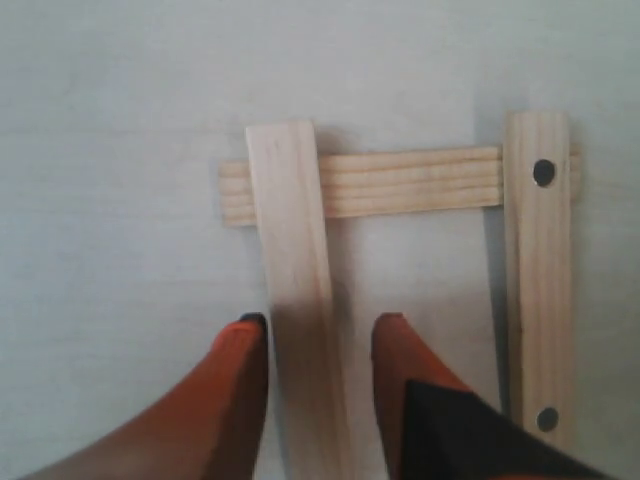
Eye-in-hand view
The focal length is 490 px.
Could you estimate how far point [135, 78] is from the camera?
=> 13 centimetres.
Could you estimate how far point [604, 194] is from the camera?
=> 15 centimetres.
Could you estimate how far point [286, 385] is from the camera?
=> 12 centimetres.
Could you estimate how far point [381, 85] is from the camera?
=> 14 centimetres.
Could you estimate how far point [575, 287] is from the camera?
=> 15 centimetres.
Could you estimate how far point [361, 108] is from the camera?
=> 14 centimetres.
